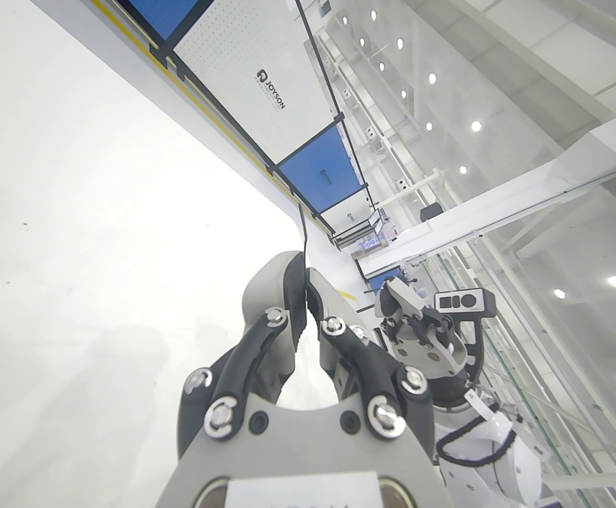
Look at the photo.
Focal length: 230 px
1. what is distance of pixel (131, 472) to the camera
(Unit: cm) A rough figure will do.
About 15 centimetres.
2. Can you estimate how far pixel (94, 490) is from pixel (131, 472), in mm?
About 24 millimetres.
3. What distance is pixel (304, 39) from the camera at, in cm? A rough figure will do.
About 170 centimetres.
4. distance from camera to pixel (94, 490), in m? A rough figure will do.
About 0.13 metres.
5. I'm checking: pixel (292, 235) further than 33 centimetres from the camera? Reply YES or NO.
YES.
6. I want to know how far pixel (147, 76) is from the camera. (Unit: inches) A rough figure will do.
About 54 inches.
